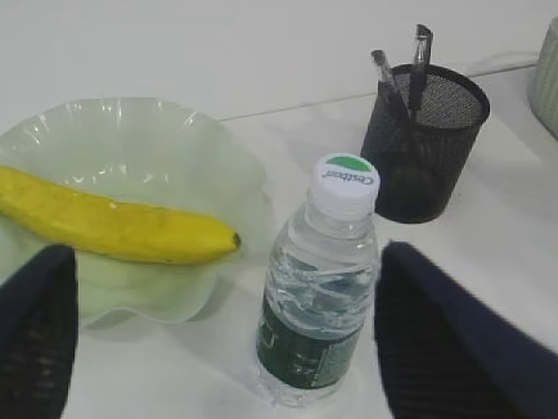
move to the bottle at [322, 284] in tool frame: Right 2.0 inches, down 4.8 inches and forward 6.8 inches.
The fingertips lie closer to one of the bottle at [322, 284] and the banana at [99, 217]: the bottle.
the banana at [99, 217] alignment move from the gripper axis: Left 3.5 inches and down 6.2 inches.
